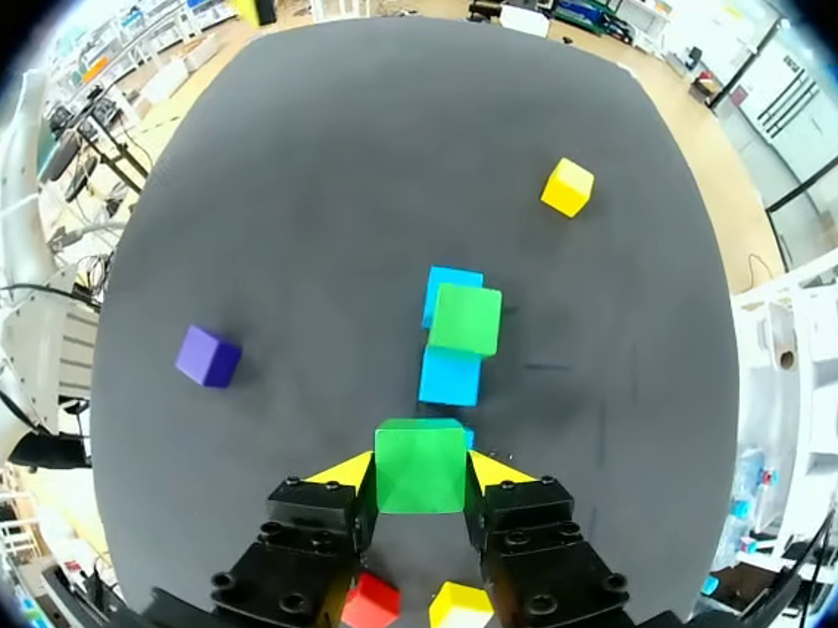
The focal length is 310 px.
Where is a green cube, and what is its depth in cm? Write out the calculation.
Pixel: (466, 324)
Edges: (435, 314), (499, 325)
Apparent size = sqrt((499 - 435)**2 + (325 - 314)**2) = 65 px
True size ~ 2.9 cm
Distance from the camera = focal length * true size / apparent size = 310 * 2.9 / 65 = 13.8 cm
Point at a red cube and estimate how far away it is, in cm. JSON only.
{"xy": [371, 591], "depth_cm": 14.3}
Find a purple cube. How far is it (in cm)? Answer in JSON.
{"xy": [208, 359], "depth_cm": 15.2}
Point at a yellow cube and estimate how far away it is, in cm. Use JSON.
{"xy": [566, 191], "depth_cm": 19.8}
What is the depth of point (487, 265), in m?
0.205
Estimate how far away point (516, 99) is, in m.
0.246
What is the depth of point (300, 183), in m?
0.209
